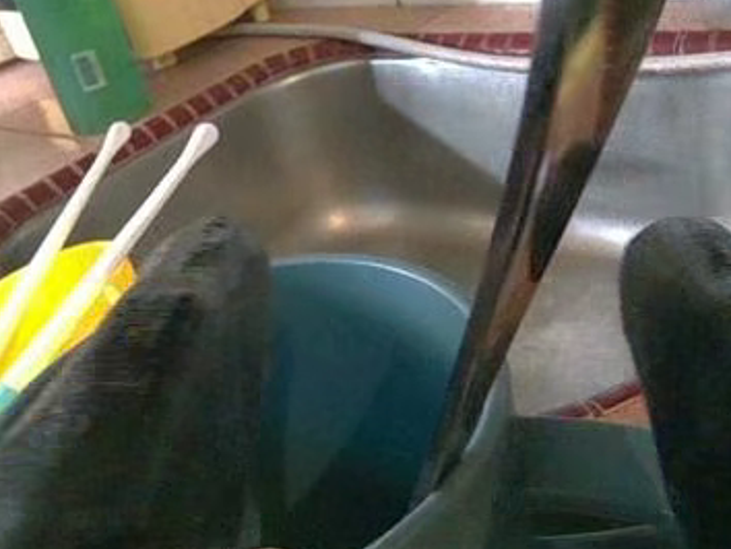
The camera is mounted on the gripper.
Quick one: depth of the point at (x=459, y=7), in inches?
About 24.9 in.

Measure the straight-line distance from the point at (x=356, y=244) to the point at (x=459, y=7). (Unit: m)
Roughly 0.203 m.

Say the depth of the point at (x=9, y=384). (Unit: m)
Looks like 0.232 m.

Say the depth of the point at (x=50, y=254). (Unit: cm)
I'd say 27.2 cm.

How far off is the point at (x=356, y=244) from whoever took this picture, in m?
0.660 m, roughly.

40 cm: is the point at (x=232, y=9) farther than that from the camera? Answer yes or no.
yes

